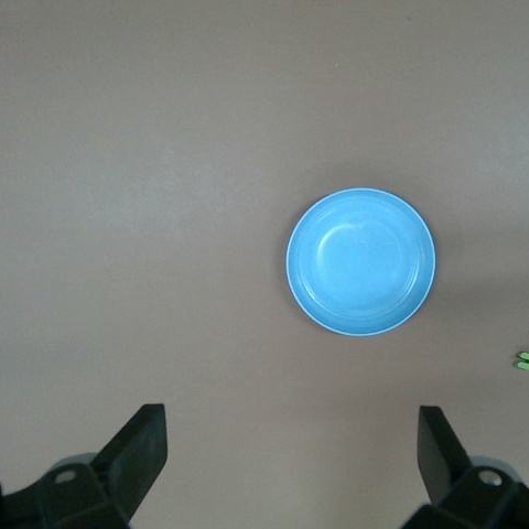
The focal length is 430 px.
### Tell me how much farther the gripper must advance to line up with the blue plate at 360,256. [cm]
Looks like 43.2 cm.

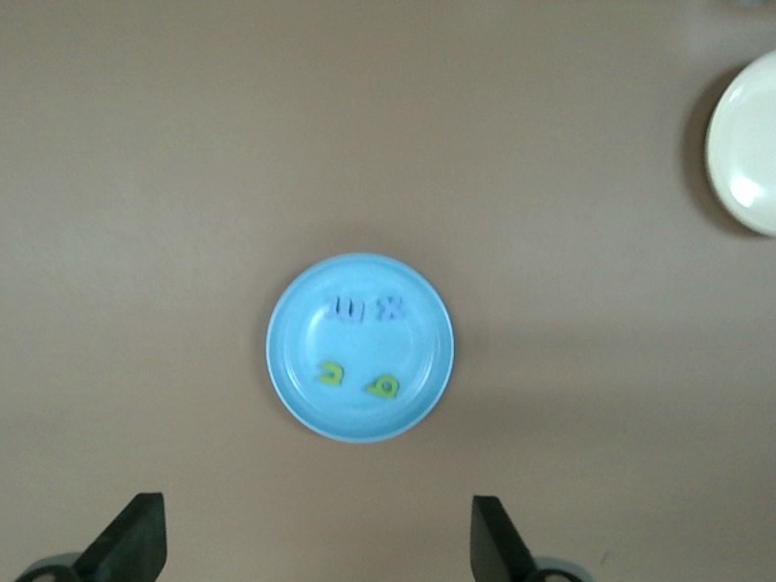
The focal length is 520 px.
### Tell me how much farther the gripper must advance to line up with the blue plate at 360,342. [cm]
Looks like 41.0 cm.

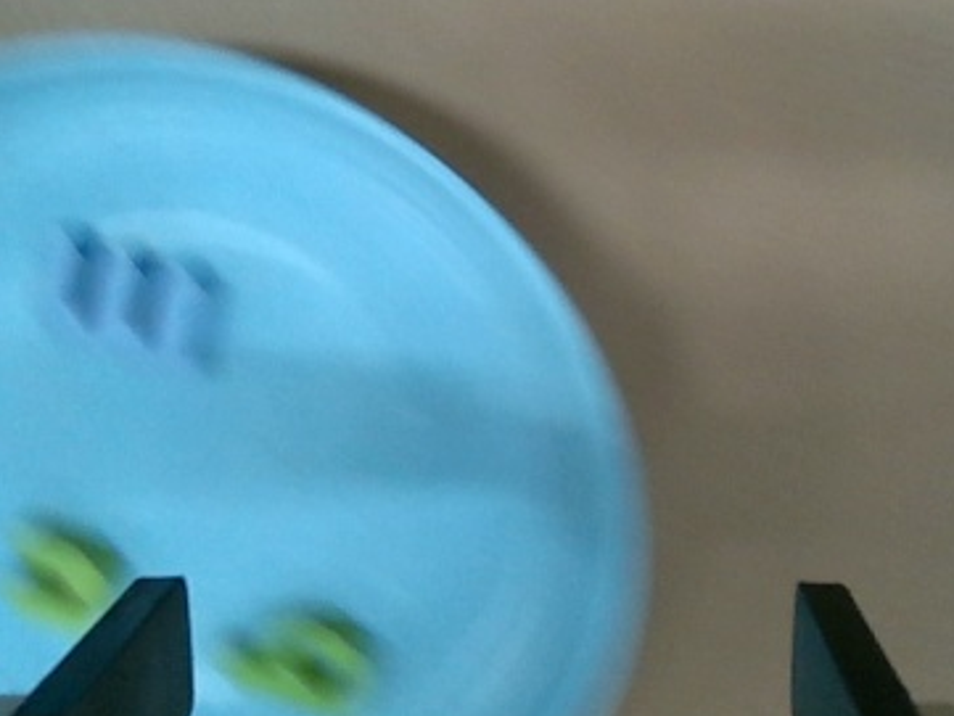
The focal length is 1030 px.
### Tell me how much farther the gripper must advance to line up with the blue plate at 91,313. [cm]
Looks like 6.7 cm.

